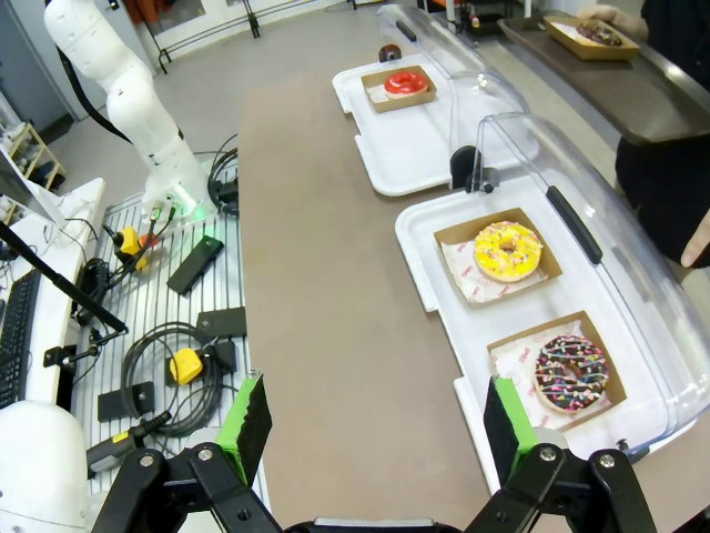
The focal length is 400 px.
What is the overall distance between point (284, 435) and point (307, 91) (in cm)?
79.0

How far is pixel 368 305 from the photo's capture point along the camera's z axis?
560 mm

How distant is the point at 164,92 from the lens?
10.277 ft

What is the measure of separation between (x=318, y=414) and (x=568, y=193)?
1.297ft

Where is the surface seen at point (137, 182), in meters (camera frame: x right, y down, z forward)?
(-1.472, -0.627, 2.390)

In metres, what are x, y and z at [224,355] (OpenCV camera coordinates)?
(-0.241, 0.147, 0.705)

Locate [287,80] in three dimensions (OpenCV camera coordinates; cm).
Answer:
(-17.9, -51.5, 96.9)

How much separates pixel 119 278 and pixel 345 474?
72.9cm

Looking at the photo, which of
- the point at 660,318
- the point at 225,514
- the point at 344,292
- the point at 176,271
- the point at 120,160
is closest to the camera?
the point at 225,514

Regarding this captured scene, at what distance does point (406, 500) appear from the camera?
0.408m

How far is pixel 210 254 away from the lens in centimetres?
85.7

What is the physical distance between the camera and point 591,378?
0.399 metres

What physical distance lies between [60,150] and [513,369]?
4364 mm

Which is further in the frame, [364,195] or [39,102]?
[39,102]

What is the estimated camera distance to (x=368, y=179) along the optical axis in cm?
70.0

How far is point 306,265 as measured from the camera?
619mm

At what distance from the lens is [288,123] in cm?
84.9

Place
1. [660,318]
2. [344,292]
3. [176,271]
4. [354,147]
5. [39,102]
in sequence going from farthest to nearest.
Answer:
[39,102]
[176,271]
[354,147]
[344,292]
[660,318]

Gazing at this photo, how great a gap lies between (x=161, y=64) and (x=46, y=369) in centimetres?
386.1

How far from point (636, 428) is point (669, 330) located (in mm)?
175

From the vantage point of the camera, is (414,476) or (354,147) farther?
(354,147)

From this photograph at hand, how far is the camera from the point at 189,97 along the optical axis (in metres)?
2.939

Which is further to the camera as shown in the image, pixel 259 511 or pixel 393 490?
pixel 393 490
